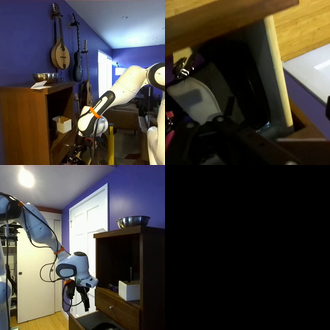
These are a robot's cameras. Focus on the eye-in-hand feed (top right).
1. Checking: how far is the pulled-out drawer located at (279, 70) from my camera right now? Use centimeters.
24.8cm
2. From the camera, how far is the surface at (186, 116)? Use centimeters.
38.4cm
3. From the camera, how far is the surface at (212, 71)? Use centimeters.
34.3cm
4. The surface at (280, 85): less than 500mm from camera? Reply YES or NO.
YES
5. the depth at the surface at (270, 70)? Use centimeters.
27.4cm
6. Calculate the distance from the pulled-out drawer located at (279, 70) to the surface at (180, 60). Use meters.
0.231m
